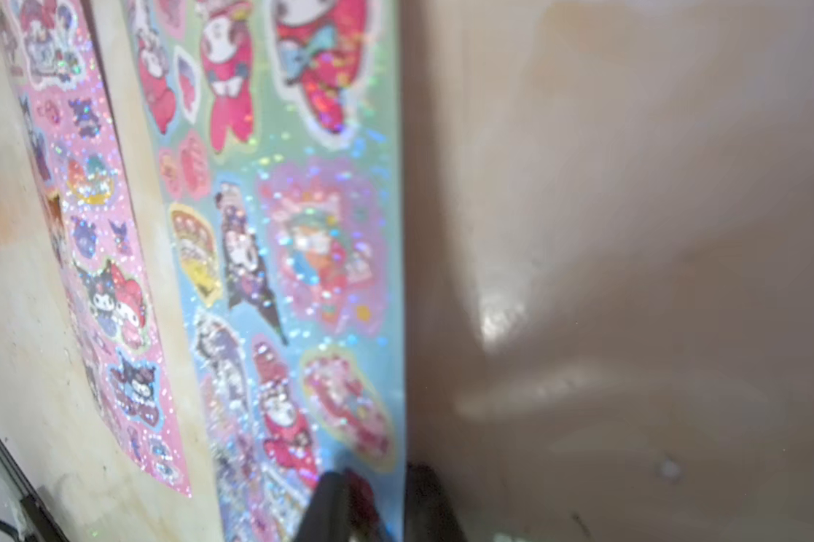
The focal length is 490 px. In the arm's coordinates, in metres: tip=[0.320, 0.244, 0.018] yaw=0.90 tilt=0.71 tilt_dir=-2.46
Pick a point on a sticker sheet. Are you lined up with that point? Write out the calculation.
Sticker sheet: at (35, 4)
Where the gripper would land if it went straight down: (378, 495)
Error right in the image ≈ -0.132 m
Error up in the image ≈ 0.088 m
Image right, in the arm's axes = (cos(yaw), sin(yaw)) = (cos(0.90), sin(0.90)) = (0.622, 0.783)
Image up, in the arm's axes = (-sin(yaw), cos(yaw)) = (-0.783, 0.622)
Move = error right × image right + error up × image up = -0.132 × (0.622, 0.783) + 0.088 × (-0.783, 0.622) = (-0.151, -0.049) m
Target = tip + move = (0.320, 0.244) + (-0.151, -0.049) = (0.169, 0.195) m
Length of the move = √((-0.151)² + (-0.049)²) = 0.159 m
Lined up (within 0.02 m)? 0.159 ≥ 0.02, so no
